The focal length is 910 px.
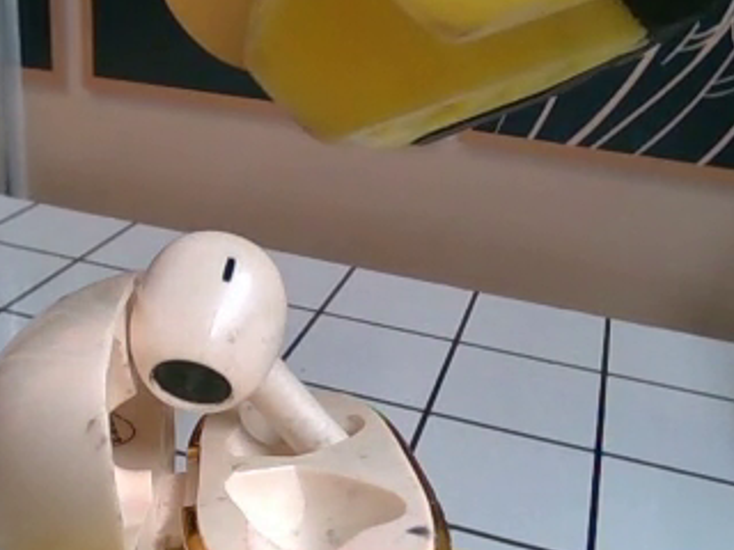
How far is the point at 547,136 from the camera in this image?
28.87 inches

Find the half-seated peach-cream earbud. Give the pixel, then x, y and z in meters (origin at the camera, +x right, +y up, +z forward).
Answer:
[207, 324], at (-0.015, -0.005, 0.084)

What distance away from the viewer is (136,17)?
0.79 m

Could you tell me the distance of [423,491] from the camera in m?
0.08

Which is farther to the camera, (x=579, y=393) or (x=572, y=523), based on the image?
(x=579, y=393)

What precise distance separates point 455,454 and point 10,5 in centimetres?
59.0

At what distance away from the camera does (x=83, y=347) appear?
2.85 inches

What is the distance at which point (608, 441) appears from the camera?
21.40 inches

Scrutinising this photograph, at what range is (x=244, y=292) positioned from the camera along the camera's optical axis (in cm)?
8.7

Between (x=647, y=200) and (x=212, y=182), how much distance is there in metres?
0.37

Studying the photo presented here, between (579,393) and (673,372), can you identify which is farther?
(673,372)

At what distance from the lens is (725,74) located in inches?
26.95

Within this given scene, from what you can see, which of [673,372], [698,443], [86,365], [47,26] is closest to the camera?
[86,365]

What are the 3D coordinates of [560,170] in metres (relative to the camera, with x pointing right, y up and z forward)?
(0.153, 0.083, 0.740)

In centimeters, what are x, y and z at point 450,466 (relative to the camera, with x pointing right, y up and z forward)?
(4.5, -10.5, 50.3)

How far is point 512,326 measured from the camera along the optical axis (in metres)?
0.67

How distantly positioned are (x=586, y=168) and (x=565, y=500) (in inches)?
12.97

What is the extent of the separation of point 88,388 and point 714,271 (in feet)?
2.40
